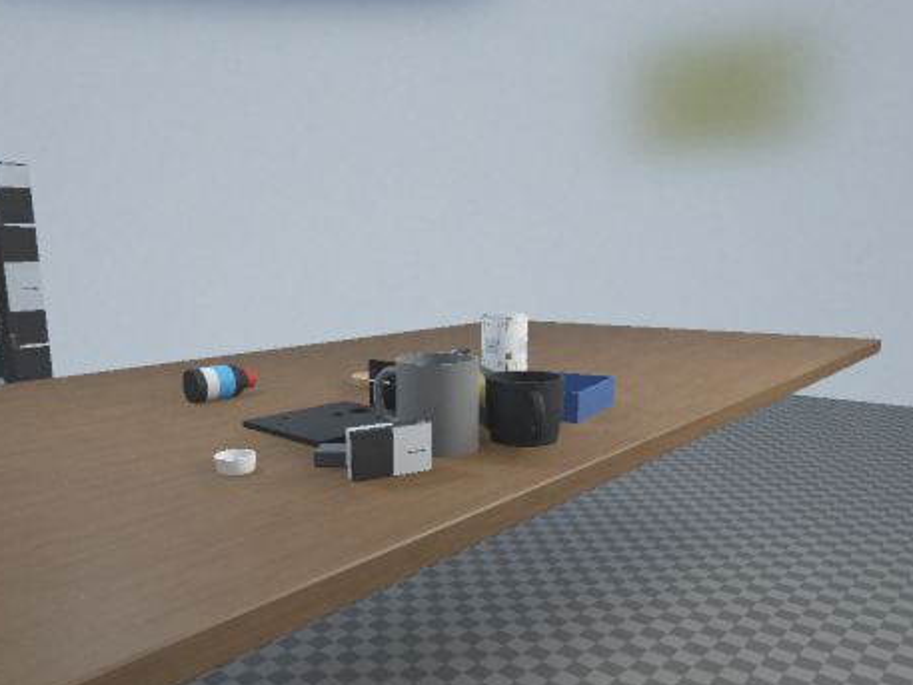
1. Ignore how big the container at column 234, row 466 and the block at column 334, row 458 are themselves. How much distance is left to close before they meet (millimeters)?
59 mm.
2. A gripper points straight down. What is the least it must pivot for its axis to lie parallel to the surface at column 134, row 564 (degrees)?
90 deg.
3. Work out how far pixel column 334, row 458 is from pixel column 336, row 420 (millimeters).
179 mm.
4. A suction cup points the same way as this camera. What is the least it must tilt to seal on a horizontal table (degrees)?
83 deg.
